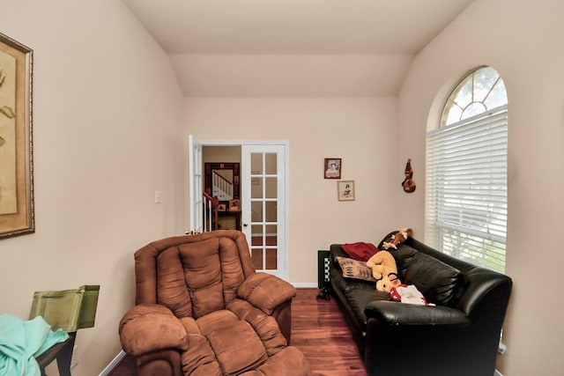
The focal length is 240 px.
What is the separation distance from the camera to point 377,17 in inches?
82.0

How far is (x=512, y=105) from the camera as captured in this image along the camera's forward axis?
63.7 inches

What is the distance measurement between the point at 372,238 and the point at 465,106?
1873 mm

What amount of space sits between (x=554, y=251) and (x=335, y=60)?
2.51 metres

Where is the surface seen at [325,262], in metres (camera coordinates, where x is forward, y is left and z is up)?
(3.01, -0.55, -0.95)

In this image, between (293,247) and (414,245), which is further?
(293,247)

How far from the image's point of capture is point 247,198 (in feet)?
11.0

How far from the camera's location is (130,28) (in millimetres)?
1994

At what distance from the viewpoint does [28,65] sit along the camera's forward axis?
1184mm

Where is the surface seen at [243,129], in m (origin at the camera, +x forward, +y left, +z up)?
(3.24, 0.52, 0.80)

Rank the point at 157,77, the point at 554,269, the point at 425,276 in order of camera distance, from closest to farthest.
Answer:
the point at 554,269, the point at 425,276, the point at 157,77

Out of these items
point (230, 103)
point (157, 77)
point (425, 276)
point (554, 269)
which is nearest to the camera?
point (554, 269)

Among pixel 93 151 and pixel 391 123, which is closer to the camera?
pixel 93 151

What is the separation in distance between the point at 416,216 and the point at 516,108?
1.48 m

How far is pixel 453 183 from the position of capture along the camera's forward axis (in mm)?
2254

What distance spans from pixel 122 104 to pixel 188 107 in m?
1.38

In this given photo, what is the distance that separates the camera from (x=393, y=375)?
5.03 ft

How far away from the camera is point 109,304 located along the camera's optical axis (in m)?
1.77

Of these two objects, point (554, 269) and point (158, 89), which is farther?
point (158, 89)

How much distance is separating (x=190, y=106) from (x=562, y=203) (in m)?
3.57

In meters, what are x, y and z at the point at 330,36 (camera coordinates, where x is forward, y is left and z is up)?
(2.36, -0.48, 1.50)

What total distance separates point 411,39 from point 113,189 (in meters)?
3.08

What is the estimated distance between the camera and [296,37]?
7.79ft
